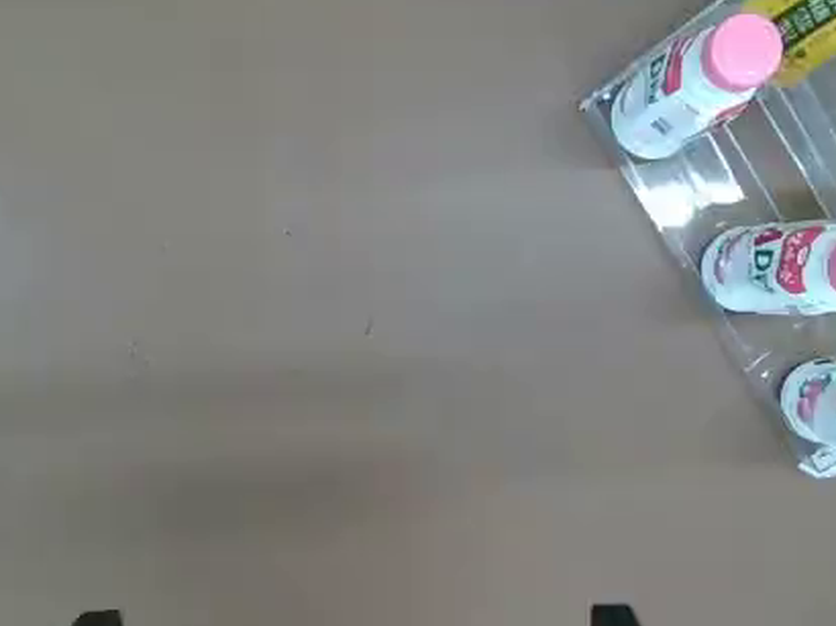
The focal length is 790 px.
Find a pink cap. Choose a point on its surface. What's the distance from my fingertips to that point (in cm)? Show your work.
Where the fingertips would meet: pixel (364, 612), depth: about 15.6 cm
Pink cap: pixel (743, 47), depth: about 41.7 cm
Ahead = object depth - fingertip depth = 41.7 - 15.6 = 26.1 cm
Right of the fingertips: about 18.7 cm
Down from the fingertips: about -20.7 cm
Distance = sqrt(ahead^2 + right^2 + down^2) = sqrt(26.1^2 + 18.7^2 + (-20.7)^2) = 38.2 cm
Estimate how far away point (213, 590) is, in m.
0.660
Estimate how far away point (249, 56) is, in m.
0.621
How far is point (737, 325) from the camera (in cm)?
62.5
